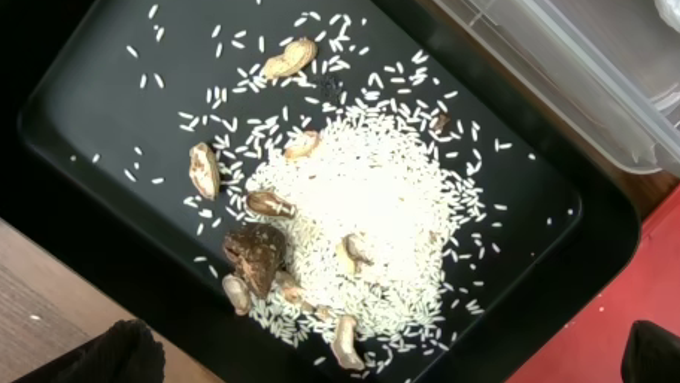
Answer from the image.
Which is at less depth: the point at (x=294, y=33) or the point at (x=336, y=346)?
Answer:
The point at (x=294, y=33).
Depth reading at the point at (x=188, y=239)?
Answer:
0.263 meters.
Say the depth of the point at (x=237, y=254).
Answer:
0.247 meters.
